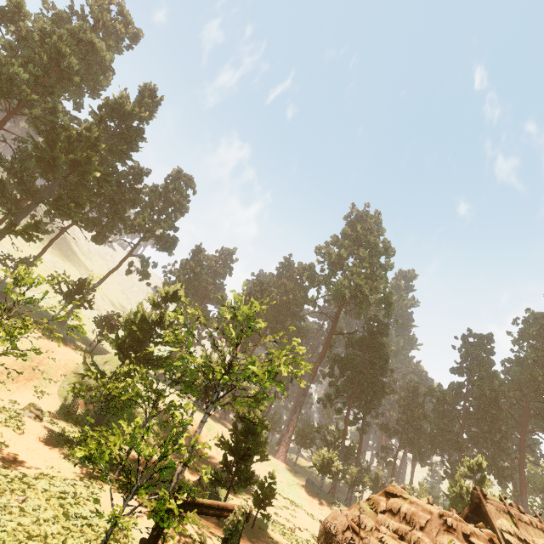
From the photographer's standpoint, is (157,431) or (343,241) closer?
(157,431)

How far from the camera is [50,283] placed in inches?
575

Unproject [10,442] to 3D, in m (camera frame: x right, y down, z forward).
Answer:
(-14.20, 9.26, 14.78)

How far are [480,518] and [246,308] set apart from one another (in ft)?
62.5

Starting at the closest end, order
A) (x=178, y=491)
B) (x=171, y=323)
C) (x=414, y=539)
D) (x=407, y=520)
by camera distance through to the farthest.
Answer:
1. (x=178, y=491)
2. (x=414, y=539)
3. (x=407, y=520)
4. (x=171, y=323)

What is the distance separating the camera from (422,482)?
7656 cm

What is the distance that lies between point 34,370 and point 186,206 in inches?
1161

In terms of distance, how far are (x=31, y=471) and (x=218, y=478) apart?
36.0 ft

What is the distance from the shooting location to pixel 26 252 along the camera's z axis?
5103 cm

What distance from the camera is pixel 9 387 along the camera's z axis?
69.9 feet

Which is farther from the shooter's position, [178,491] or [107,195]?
[107,195]

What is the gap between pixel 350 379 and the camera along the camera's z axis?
49469mm

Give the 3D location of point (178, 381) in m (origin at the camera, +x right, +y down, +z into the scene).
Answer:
(-6.51, 7.57, 18.86)

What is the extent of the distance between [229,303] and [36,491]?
1335 centimetres

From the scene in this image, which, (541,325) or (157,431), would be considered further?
(541,325)

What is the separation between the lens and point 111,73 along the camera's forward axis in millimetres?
38656

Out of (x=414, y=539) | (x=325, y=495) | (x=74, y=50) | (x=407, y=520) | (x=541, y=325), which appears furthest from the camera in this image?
(x=541, y=325)

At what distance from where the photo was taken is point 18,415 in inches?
665

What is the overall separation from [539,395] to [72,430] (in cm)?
7072

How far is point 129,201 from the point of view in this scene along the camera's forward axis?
3900cm

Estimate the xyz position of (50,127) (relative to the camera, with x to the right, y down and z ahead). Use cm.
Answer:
(-2422, -1576, 2975)

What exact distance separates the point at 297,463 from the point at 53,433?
52419 millimetres

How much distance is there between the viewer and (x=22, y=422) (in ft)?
55.3
